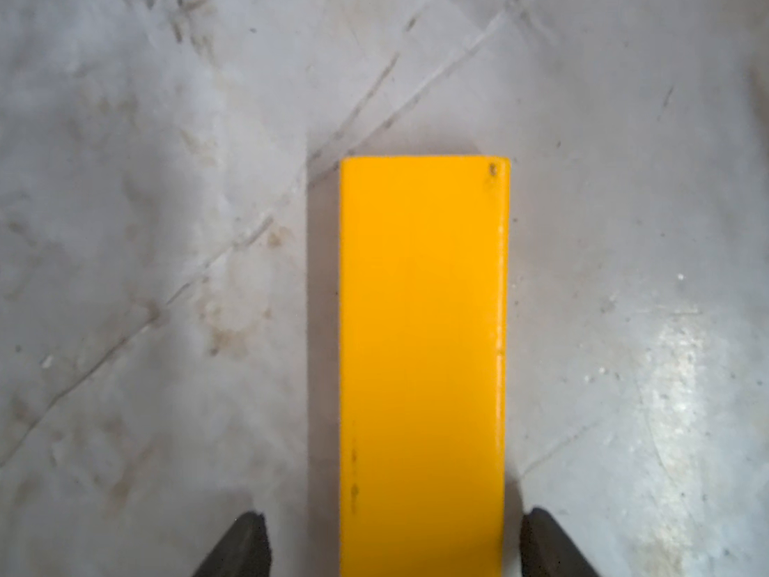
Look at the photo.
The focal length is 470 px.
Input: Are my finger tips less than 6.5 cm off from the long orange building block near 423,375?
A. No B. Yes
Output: B
